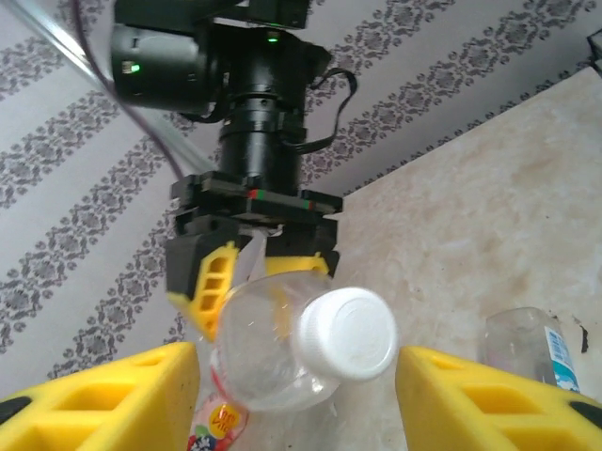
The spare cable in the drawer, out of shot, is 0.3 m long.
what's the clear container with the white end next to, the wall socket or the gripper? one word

gripper

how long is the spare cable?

0.3 m

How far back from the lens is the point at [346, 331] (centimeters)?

12.3

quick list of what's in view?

black robot arm, yellow gripper fingers, clear containers, colourful wrapped item, patterned wall

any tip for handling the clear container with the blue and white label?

Grip it gently around the sides so the thin-looking clear walls don't get crushed.

